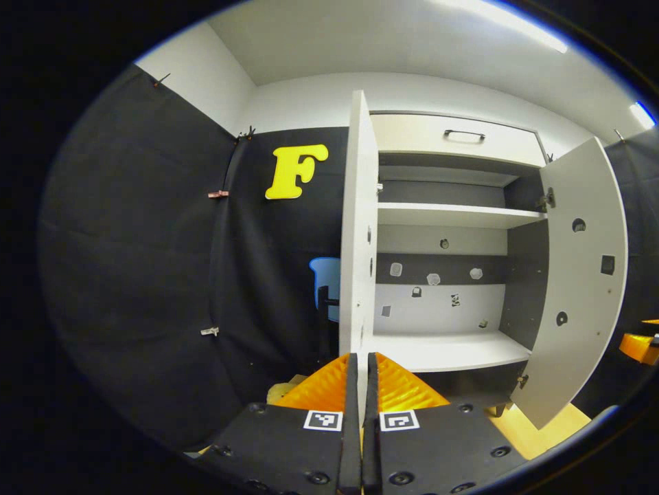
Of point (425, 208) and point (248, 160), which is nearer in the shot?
point (425, 208)

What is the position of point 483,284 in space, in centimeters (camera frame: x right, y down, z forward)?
(55.4, 15.3, 64.4)

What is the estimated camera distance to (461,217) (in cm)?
51.0

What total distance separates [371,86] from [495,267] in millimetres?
1344

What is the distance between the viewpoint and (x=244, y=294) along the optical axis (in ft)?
3.082

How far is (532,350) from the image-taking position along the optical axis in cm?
35.1

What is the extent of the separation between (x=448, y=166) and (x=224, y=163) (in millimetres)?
983

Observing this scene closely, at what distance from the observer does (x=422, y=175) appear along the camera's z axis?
2.134ft

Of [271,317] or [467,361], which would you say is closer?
[467,361]

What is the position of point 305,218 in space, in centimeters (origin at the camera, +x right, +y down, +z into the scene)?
(-10.6, -13.7, 92.7)

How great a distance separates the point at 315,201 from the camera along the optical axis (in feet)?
3.037

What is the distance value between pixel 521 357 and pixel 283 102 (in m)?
1.806

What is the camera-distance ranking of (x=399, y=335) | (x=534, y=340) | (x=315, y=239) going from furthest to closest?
1. (x=315, y=239)
2. (x=399, y=335)
3. (x=534, y=340)

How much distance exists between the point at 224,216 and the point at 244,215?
10.4 cm

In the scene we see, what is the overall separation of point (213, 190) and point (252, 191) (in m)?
0.193

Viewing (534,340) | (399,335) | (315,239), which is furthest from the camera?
(315,239)

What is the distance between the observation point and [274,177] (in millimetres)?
962

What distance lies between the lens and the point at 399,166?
596 millimetres

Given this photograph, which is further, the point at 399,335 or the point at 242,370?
the point at 242,370

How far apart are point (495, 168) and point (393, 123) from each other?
322 mm

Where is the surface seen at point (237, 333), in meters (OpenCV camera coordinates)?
(-0.461, 0.458, 0.925)

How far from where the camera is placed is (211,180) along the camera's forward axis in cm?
86.7

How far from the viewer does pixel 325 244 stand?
2.974ft
